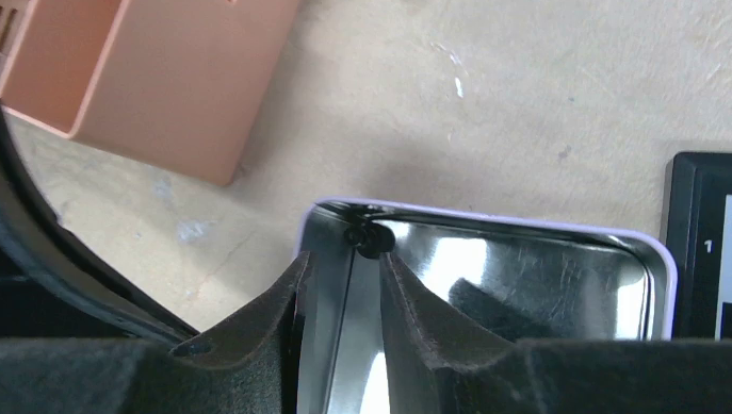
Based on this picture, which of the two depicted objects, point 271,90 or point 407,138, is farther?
point 271,90

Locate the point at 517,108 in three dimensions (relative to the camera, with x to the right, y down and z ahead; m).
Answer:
(0.062, -0.041, 0.193)

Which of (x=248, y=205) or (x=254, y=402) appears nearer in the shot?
(x=254, y=402)

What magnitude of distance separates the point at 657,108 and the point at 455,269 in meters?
0.095

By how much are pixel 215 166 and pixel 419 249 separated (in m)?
0.115

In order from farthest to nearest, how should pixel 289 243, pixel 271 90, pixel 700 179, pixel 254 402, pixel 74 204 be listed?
pixel 74 204, pixel 271 90, pixel 289 243, pixel 700 179, pixel 254 402

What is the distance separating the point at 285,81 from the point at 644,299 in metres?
0.189

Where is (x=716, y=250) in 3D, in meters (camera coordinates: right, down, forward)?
(0.107, 0.013, 0.143)

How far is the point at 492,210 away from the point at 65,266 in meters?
0.148

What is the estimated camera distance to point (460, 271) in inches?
7.21

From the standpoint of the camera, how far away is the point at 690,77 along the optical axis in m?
0.169

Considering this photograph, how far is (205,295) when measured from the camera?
0.242 meters

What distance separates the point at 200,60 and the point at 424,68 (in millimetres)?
101

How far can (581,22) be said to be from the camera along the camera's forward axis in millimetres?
188

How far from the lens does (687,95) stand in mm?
169

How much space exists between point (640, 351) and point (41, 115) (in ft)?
0.813

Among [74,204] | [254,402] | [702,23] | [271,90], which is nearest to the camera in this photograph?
[254,402]

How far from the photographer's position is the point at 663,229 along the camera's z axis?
0.163m

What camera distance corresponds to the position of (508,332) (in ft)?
0.568

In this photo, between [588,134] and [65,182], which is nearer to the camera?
[588,134]

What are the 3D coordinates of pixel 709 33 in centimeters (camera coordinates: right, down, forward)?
(12.4, -6.3, 17.0)

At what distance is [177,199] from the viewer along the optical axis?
0.261 meters

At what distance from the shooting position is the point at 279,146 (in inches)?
9.39
